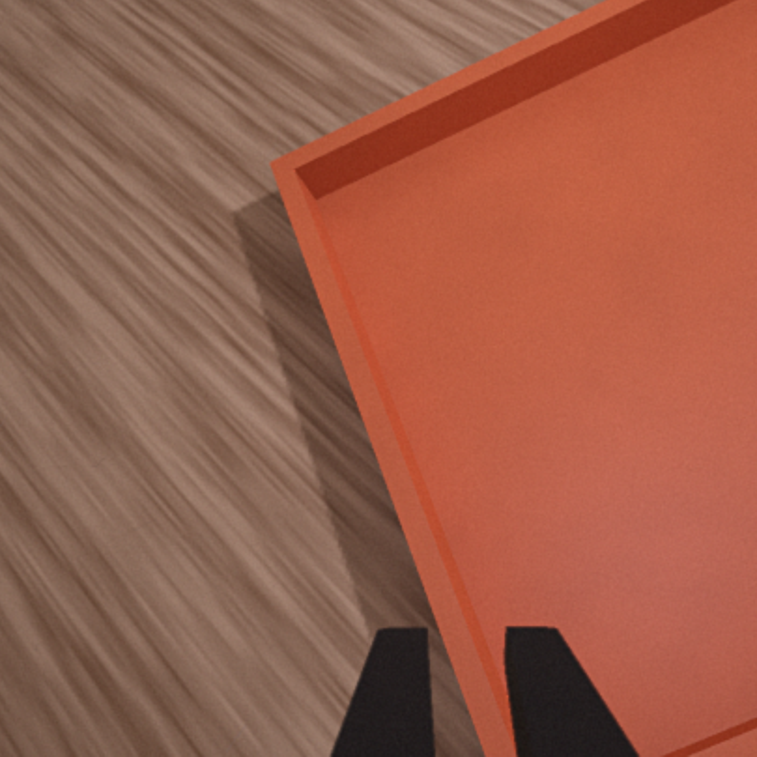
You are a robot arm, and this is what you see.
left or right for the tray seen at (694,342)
right
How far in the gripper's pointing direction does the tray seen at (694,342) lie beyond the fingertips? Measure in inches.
6.0 in
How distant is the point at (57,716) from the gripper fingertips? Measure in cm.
22.0 cm
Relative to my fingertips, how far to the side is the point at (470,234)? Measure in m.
0.018 m to the right
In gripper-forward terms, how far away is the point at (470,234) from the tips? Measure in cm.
19.9 cm
